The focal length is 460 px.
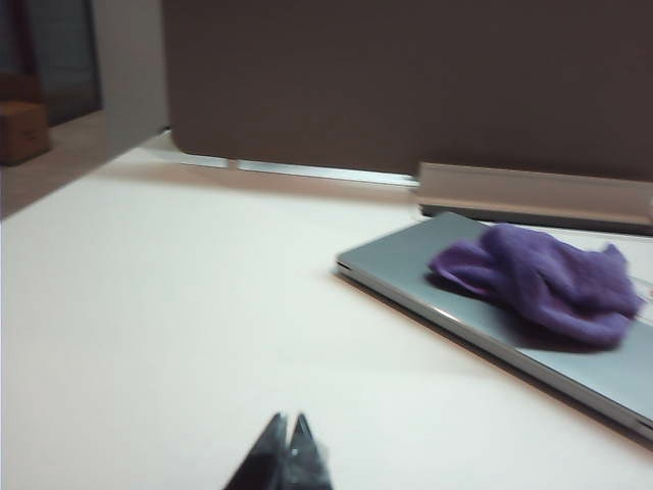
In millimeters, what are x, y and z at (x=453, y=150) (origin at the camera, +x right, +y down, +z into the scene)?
(195, -157, 763)

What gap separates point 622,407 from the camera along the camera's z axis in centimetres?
32.2

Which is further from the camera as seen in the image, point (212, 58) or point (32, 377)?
point (212, 58)

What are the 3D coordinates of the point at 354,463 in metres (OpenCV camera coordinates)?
(0.012, 0.136, 0.291)

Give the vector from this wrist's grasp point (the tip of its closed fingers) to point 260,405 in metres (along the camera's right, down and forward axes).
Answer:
(-0.043, 0.075, 0.233)

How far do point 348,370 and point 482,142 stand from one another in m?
0.521

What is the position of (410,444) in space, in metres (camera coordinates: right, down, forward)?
(0.050, 0.131, 0.307)

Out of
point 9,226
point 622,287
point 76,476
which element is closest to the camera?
point 76,476

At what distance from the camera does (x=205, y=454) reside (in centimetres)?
28.9

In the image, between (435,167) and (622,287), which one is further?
(435,167)

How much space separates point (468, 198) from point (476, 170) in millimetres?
46

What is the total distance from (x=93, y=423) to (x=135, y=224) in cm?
33.2

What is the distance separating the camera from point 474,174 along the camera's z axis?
2.433 ft

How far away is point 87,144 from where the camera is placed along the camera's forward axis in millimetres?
3461

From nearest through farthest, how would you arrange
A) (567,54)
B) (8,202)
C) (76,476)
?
(76,476) → (567,54) → (8,202)

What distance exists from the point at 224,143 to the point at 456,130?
0.387 meters

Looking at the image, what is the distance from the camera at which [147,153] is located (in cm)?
87.9

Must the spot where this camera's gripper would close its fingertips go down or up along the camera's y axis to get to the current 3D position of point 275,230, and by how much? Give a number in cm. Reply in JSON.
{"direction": "up", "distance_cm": 5.9}

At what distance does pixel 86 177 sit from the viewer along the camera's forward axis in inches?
29.02

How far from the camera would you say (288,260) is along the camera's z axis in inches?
20.69

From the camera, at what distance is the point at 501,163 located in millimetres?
767

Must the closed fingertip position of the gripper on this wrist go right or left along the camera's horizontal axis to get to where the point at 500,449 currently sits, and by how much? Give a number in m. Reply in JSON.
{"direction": "right", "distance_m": 0.119}

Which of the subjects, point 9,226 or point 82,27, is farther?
point 82,27

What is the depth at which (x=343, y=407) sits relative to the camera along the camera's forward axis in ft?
1.087

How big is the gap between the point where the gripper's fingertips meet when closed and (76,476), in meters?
0.245

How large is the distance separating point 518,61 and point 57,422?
0.712 m

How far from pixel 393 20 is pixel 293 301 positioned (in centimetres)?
46.3
